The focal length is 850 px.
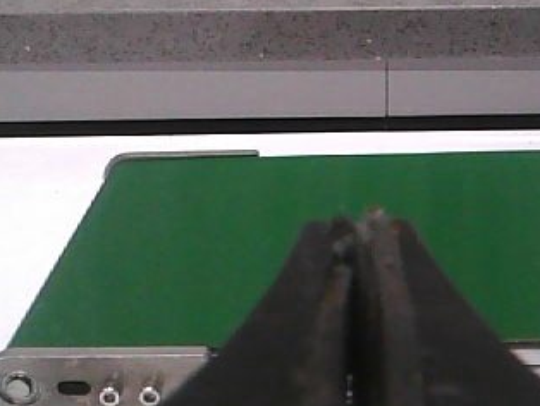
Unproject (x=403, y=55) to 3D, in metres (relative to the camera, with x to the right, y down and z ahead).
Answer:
(0.094, -0.103, 0.587)

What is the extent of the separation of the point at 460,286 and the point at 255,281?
82 millimetres

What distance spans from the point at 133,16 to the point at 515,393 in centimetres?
55.4

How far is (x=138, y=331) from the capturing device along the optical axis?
1.075 feet

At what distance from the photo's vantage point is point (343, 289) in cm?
9.2

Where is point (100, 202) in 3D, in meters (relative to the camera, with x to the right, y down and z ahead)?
(-0.080, -0.001, 0.417)

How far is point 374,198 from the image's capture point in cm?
40.2

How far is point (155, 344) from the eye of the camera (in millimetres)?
320

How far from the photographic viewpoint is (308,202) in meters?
0.403

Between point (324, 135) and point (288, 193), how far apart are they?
0.223 meters

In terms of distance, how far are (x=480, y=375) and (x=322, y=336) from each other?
0.052 feet

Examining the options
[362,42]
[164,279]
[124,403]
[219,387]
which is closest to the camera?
[219,387]

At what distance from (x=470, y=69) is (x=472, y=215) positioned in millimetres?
241

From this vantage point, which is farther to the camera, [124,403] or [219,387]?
[124,403]

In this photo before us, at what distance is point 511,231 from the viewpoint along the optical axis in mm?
368

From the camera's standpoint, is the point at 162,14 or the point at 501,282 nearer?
the point at 501,282

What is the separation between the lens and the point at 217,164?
44.2 cm

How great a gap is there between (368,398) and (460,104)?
53.5cm

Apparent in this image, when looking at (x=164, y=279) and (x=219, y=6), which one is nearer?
(x=164, y=279)

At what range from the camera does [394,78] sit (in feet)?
1.992

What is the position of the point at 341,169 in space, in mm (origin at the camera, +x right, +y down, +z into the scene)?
(36, -17, 429)

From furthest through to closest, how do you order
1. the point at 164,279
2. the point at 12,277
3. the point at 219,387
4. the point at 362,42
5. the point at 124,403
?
the point at 362,42, the point at 12,277, the point at 164,279, the point at 124,403, the point at 219,387

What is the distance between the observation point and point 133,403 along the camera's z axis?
0.318m
